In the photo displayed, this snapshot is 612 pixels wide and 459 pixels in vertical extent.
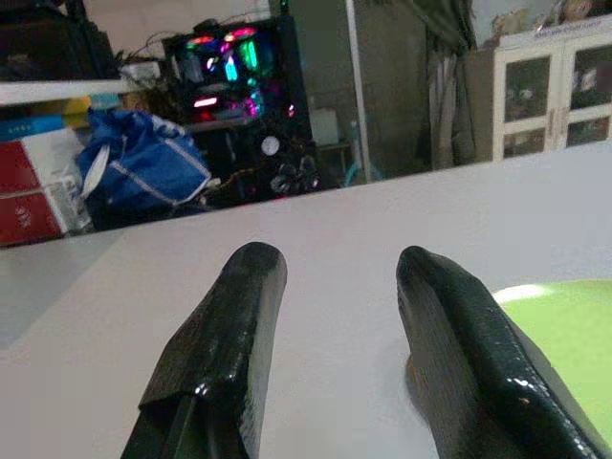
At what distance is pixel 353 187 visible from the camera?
0.80 m

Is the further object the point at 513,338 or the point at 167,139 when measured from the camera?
the point at 167,139

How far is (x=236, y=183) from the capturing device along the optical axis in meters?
1.00

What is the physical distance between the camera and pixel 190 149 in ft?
3.03

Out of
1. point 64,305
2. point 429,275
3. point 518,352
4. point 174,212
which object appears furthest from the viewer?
point 174,212

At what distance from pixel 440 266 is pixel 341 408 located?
0.24 meters

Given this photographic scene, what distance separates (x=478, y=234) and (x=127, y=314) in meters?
0.45

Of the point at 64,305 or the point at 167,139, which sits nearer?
the point at 64,305

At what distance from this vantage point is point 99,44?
1051 millimetres

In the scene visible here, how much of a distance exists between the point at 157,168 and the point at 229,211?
0.730 feet

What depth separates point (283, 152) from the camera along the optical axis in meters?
1.04

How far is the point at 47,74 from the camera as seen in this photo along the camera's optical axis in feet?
3.06

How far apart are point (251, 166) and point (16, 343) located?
0.72 meters

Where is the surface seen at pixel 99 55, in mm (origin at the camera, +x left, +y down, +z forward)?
(573, -466, 1043)

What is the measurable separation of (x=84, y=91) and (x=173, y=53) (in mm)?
368

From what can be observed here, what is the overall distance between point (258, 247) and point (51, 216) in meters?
0.88

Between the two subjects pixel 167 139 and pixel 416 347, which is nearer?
pixel 416 347

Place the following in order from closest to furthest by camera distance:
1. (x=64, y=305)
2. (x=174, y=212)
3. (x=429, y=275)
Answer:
(x=429, y=275)
(x=64, y=305)
(x=174, y=212)

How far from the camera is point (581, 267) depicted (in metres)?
0.40

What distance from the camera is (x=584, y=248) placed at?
43.0 cm

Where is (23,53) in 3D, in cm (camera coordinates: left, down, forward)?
(68.5, -41.6, 91.6)

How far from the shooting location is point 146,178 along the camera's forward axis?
0.85 metres

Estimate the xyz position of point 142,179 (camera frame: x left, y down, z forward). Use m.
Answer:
(0.371, -0.106, 0.848)
